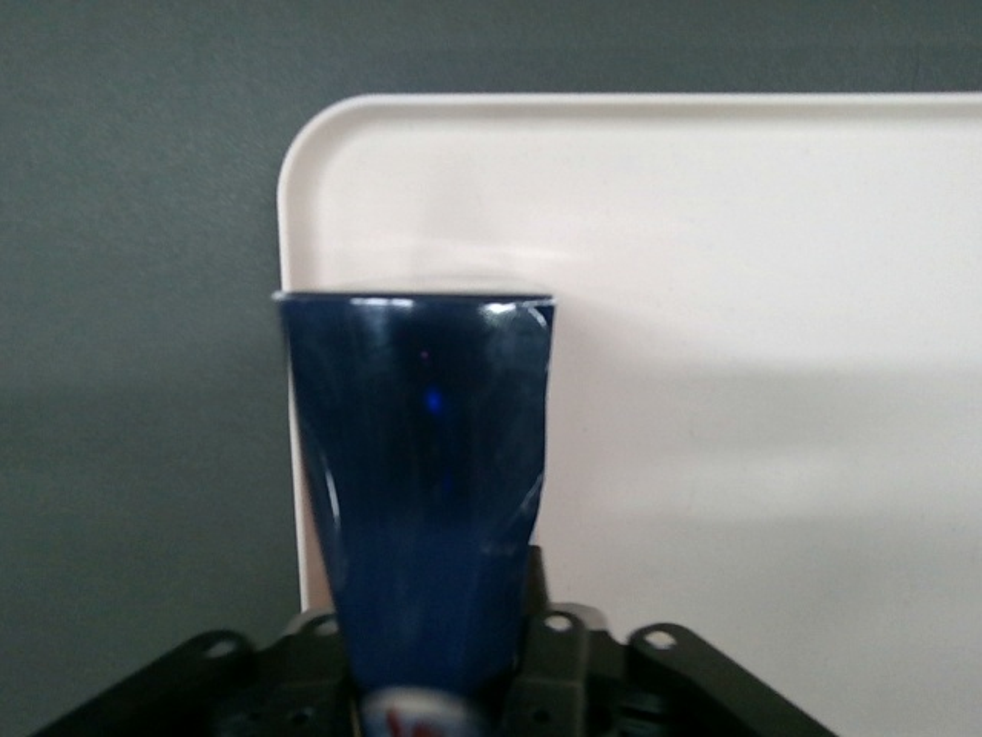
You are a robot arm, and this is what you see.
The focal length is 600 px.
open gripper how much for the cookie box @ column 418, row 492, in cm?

4.2 centimeters

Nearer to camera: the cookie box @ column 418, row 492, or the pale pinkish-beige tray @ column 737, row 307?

the cookie box

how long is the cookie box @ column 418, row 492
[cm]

6.7 centimeters

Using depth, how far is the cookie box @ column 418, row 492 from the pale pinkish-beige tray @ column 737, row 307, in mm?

130 millimeters

